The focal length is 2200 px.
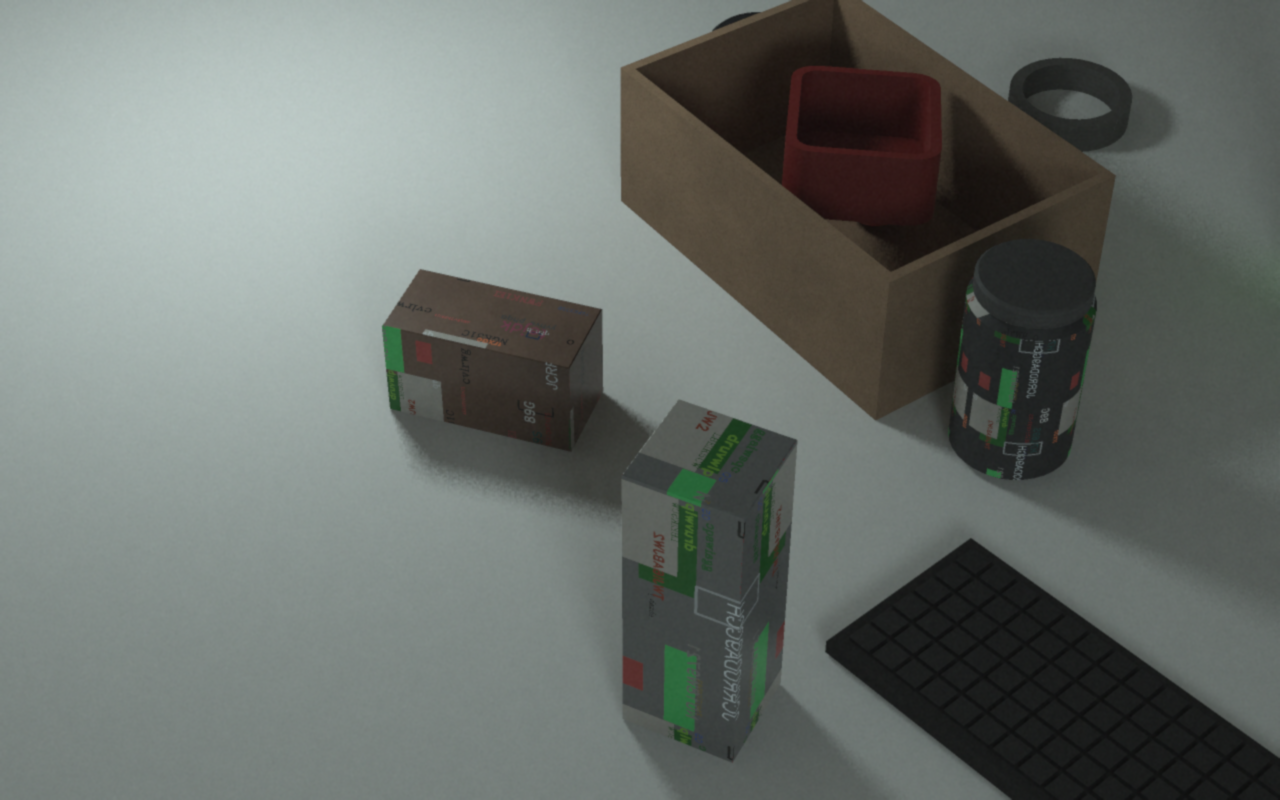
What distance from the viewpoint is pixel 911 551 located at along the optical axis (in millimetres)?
1394

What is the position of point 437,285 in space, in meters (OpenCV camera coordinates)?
(-0.136, -0.077, 1.472)

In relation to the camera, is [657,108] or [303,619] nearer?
[303,619]

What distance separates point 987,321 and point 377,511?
40.7 centimetres

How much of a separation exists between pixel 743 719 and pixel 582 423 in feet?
0.942

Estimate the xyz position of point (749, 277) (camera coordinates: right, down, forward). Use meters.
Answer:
(0.077, -0.086, 1.550)

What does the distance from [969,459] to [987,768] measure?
0.837 ft

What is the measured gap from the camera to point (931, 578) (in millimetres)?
1354

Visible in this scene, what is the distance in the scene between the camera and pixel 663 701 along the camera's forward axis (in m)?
1.262

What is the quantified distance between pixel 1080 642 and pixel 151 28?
968mm

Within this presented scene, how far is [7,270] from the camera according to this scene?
1.602 meters

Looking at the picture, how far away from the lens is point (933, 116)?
153.5 cm

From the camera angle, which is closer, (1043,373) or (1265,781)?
(1265,781)

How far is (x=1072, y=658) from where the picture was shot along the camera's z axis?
1.306m

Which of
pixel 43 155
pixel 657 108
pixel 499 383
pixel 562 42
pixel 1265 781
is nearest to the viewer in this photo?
pixel 1265 781

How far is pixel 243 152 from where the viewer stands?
5.613 ft

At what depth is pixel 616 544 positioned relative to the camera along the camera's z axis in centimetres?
139.8
